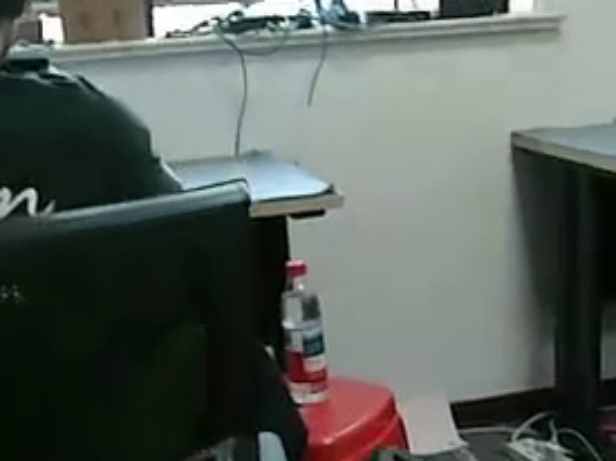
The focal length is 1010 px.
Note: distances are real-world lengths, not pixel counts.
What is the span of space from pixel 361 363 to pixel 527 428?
0.410m

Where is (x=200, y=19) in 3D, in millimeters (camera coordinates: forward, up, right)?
(2228, 455, -232)

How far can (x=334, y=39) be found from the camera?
2.182 meters

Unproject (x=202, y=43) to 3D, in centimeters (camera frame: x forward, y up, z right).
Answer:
(213.0, 38.5, -21.8)

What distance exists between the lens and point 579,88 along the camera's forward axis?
2.310 meters

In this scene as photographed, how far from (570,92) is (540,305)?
19.67 inches

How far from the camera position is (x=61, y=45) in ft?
6.756

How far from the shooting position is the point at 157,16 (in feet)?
7.239

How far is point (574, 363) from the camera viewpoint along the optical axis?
227.0cm

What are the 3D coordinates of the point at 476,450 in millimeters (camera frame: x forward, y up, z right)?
(2192, -487, 371)

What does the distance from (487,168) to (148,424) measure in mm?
1752

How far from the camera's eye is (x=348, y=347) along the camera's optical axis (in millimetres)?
2333

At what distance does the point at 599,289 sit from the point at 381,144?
22.79 inches

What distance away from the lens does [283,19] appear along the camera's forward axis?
217.9cm

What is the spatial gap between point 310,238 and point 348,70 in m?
0.375

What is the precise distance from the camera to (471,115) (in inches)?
89.73

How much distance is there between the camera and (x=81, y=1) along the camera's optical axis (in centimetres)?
204.9
